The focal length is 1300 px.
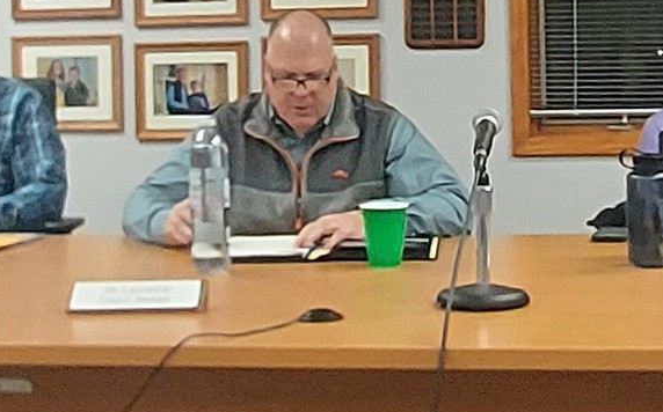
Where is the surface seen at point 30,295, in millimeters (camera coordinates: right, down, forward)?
(-409, 122, 1767)

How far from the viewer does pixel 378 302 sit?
1640mm

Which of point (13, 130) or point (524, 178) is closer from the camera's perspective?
point (13, 130)

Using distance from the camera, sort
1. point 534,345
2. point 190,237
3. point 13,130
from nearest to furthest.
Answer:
point 534,345, point 190,237, point 13,130

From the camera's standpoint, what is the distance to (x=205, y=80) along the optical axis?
3.87 meters

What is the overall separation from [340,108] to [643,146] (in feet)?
2.20

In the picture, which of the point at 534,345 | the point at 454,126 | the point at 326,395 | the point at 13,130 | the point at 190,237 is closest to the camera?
the point at 534,345

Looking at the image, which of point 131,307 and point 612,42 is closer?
point 131,307

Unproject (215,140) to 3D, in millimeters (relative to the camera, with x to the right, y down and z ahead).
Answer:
(-217, -122, 2441)

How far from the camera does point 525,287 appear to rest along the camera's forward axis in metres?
1.75

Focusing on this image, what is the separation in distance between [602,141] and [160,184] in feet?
5.40

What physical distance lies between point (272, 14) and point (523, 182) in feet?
2.88

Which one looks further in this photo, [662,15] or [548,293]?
[662,15]

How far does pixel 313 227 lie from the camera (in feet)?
7.07

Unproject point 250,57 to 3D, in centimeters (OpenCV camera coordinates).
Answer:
(-24, -44, 386)

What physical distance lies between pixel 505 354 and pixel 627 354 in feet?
0.40

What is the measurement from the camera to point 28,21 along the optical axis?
3.96 metres

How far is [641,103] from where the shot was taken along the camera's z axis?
3.86m

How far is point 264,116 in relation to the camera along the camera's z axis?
268cm

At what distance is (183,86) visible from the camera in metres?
3.88

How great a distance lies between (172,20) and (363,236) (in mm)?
1909

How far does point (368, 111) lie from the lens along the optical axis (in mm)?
2685

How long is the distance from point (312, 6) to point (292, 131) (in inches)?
47.2
